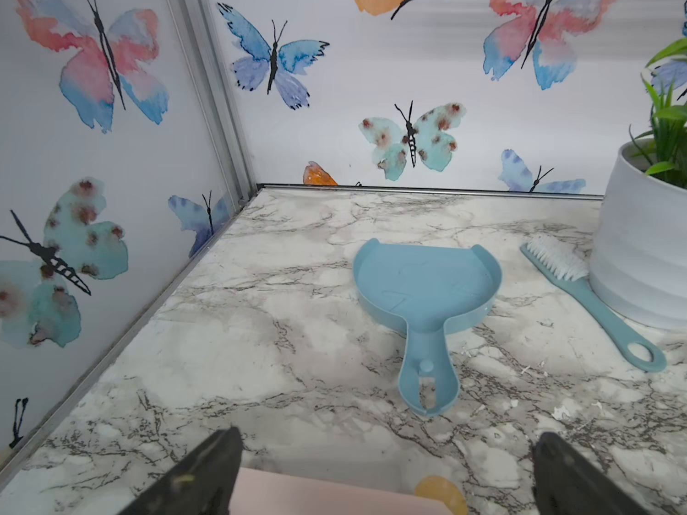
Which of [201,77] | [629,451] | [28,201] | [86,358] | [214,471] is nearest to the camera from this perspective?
[214,471]

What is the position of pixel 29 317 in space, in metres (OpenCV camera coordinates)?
(-0.264, 0.049, 0.298)

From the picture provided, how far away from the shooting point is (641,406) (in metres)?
0.18

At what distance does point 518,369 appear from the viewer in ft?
0.71

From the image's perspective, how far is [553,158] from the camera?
1.378 feet

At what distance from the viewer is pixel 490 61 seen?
37.8 centimetres

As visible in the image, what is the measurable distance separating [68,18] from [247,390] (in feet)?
1.17

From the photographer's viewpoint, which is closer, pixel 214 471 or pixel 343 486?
pixel 214 471

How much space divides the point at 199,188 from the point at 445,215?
35.9 cm

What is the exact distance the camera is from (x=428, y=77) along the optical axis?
40.4cm

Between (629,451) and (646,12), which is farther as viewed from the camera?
(646,12)

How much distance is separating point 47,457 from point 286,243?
9.47 inches

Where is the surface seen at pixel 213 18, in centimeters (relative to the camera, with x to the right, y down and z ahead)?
(-15.9, -28.3, 42.5)

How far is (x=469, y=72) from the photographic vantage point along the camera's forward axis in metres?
0.39

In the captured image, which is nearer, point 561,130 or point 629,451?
point 629,451

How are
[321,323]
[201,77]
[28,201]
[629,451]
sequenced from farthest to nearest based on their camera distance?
[201,77]
[28,201]
[321,323]
[629,451]

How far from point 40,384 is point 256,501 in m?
0.24

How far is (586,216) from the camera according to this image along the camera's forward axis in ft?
1.18

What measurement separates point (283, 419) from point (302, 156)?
0.39m

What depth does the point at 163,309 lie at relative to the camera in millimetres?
311

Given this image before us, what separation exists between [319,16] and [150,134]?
24.7 cm

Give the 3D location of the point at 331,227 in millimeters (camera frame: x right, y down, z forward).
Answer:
(-11, -34, 394)

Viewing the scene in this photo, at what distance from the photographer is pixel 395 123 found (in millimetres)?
445
